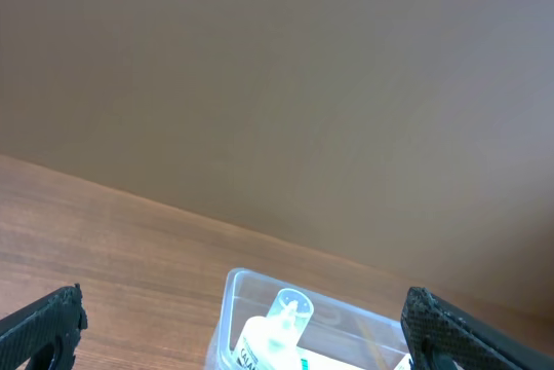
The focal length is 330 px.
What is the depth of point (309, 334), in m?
0.370
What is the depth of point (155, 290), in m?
0.415
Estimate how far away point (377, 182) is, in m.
0.653
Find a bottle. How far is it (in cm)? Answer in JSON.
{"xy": [266, 347], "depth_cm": 25.2}
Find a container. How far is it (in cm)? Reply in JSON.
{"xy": [352, 335], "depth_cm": 37.0}
